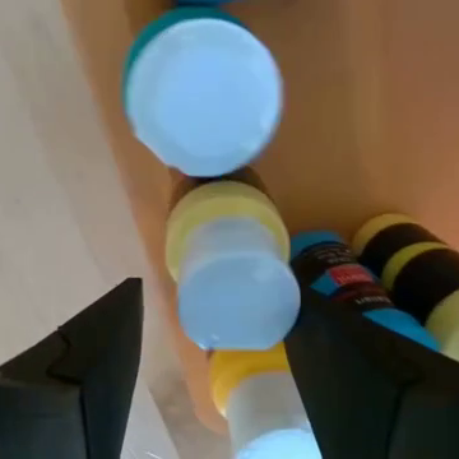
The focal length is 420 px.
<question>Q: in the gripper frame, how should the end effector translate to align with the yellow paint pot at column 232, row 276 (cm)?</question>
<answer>Right 0.1 cm, up 1.6 cm.</answer>
